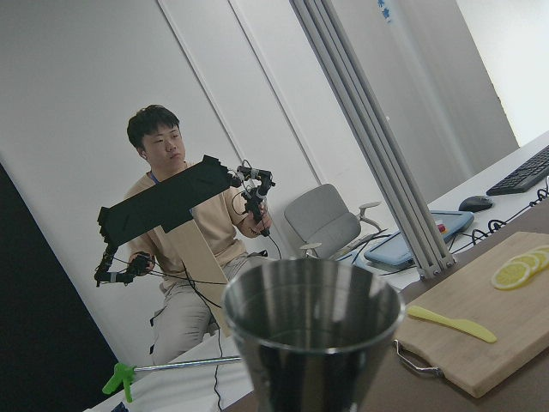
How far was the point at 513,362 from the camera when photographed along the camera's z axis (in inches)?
18.11

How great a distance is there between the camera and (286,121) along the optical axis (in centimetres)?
271.1

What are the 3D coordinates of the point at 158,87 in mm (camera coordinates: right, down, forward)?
(-721, -748, 2465)

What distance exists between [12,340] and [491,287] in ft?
7.936

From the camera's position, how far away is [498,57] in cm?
225.7

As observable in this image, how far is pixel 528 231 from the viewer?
29.83 inches

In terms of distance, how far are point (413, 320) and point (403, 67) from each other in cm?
242.7

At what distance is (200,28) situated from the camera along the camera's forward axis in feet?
8.317

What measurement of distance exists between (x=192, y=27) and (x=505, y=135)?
204.0 cm

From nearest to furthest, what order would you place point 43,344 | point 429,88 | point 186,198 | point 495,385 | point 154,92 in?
point 495,385 < point 186,198 < point 43,344 < point 154,92 < point 429,88

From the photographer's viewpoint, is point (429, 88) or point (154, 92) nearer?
point (154, 92)

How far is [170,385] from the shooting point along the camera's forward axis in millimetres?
1163

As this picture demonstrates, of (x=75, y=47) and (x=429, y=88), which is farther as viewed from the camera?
(x=429, y=88)

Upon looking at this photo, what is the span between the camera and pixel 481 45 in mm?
2298

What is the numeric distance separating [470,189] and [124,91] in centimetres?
198.2

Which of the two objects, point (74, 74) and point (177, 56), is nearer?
point (74, 74)

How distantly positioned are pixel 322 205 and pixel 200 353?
5.108 feet

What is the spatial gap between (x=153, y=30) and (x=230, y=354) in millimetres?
2086

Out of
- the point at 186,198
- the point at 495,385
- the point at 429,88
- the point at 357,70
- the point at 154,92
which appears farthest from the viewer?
the point at 429,88

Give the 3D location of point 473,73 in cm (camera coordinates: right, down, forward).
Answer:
(118.8, -80.5, 237.8)

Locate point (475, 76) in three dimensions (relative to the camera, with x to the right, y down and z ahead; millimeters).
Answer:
(1199, -785, 2379)

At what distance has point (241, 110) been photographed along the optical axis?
2.616 metres

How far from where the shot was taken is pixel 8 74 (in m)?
2.224
